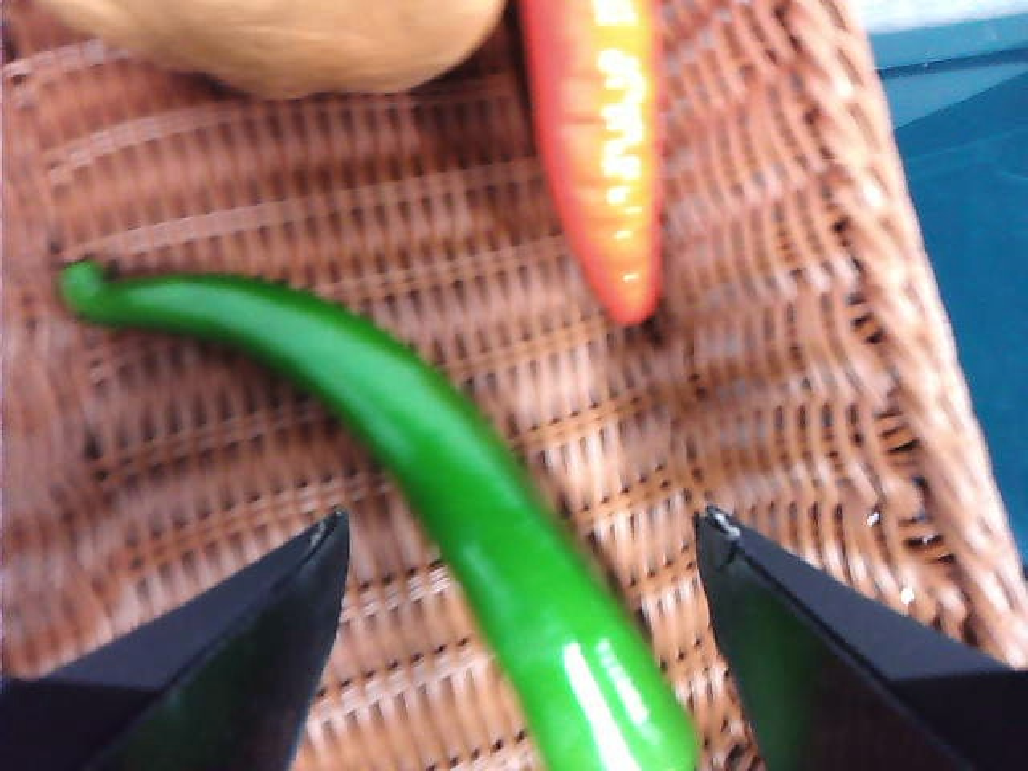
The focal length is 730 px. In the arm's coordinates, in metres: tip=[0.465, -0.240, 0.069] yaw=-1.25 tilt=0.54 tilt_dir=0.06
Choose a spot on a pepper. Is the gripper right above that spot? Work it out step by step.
Pepper: pixel (468, 484)
Spot straight below the gripper: (517, 532)
Gap right in the image: about -0.009 m
Gap up in the image: about 0.009 m
Image right, in the arm's axes = (cos(yaw), sin(yaw)) = (cos(-1.25), sin(-1.25)) = (0.315, -0.949)
Image up, in the arm's axes = (-sin(yaw), cos(yaw)) = (0.949, 0.315)
Move = gap right * image right + gap up * image up = -0.009 * (0.315, -0.949) + 0.009 * (0.949, 0.315) = (0.006, 0.011) m
Target = tip + move = (0.465, -0.240) + (0.006, 0.011) = (0.471, -0.229) m
Distance to move = sqrt(0.006^2 + 0.011^2) = 0.013 m
Lined up (within 0.02 m)? 0.013 < 0.02, so yes
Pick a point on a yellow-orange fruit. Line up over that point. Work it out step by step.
Yellow-orange fruit: pixel (289, 40)
Spot straight below the gripper: (517, 532)
Gap right in the image: about -0.045 m
Gap up in the image: about 0.093 m
Image right, in the arm's axes = (cos(yaw), sin(yaw)) = (cos(-1.25), sin(-1.25)) = (0.315, -0.949)
Image up, in the arm's axes = (-sin(yaw), cos(yaw)) = (0.949, 0.315)
Move = gap right * image right + gap up * image up = -0.045 * (0.315, -0.949) + 0.093 * (0.949, 0.315) = (0.074, 0.072) m
Target = tip + move = (0.465, -0.240) + (0.074, 0.072) = (0.539, -0.168) m
Distance to move = sqrt(0.074^2 + 0.072^2) = 0.103 m
Lined up already (within 0.02 m)? 0.103 >= 0.02, so no
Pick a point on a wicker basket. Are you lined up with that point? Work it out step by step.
Wicker basket: pixel (757, 368)
Spot straight below the gripper: (517, 532)
Gap right in the image: about 0.056 m
Gap up in the image: about 0.036 m
Image right, in the arm's axes = (cos(yaw), sin(yaw)) = (cos(-1.25), sin(-1.25)) = (0.315, -0.949)
Image up, in the arm's axes = (-sin(yaw), cos(yaw)) = (0.949, 0.315)
Move = gap right * image right + gap up * image up = 0.056 * (0.315, -0.949) + 0.036 * (0.949, 0.315) = (0.052, -0.042) m
Target = tip + move = (0.465, -0.240) + (0.052, -0.042) = (0.517, -0.282) m
Distance to move = sqrt(0.052^2 + (-0.042)^2) = 0.067 m
Lined up (within 0.02 m)? 0.067 >= 0.02, so no
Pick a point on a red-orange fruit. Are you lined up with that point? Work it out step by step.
Red-orange fruit: pixel (603, 145)
Spot straight below the gripper: (517, 532)
Gap right in the image: about 0.019 m
Gap up in the image: about 0.082 m
Image right, in the arm's axes = (cos(yaw), sin(yaw)) = (cos(-1.25), sin(-1.25)) = (0.315, -0.949)
Image up, in the arm's axes = (-sin(yaw), cos(yaw)) = (0.949, 0.315)
Move = gap right * image right + gap up * image up = 0.019 * (0.315, -0.949) + 0.082 * (0.949, 0.315) = (0.084, 0.008) m
Target = tip + move = (0.465, -0.240) + (0.084, 0.008) = (0.549, -0.232) m
Distance to move = sqrt(0.084^2 + 0.008^2) = 0.084 m
Lined up (within 0.02 m)? 0.084 >= 0.02, so no
